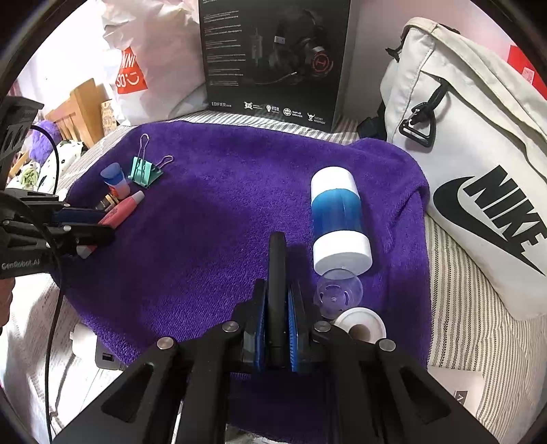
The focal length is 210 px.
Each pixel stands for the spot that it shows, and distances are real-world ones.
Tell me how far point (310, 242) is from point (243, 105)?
251mm

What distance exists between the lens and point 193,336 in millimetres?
109

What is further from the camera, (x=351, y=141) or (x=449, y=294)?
(x=351, y=141)

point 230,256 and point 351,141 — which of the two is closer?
point 230,256

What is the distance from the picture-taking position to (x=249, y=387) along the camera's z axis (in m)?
0.093

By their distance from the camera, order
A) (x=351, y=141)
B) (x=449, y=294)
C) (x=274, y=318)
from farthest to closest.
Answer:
(x=351, y=141), (x=449, y=294), (x=274, y=318)

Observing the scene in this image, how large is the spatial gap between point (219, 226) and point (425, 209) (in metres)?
0.191

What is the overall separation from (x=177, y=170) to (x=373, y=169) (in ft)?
0.632

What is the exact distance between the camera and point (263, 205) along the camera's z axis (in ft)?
0.557

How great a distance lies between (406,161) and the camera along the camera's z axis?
0.498 ft

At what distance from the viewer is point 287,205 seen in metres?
0.170

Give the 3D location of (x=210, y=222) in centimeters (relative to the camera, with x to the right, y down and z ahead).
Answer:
(-5.3, -0.8, 15.9)

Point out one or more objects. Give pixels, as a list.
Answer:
- clear cap [338,294]
- white ring [359,323]

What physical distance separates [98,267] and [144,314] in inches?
2.80

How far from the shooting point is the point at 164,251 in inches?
5.61

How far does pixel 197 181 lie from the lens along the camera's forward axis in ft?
0.616

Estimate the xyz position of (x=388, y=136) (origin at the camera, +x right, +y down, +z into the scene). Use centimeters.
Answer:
(11.2, -9.7, 17.6)

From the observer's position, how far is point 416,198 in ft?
0.451
